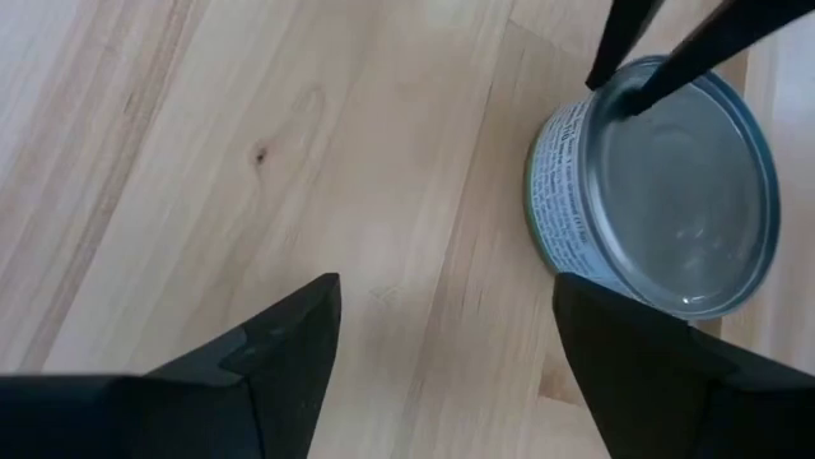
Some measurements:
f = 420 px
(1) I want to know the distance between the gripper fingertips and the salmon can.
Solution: approximately 7.5 cm
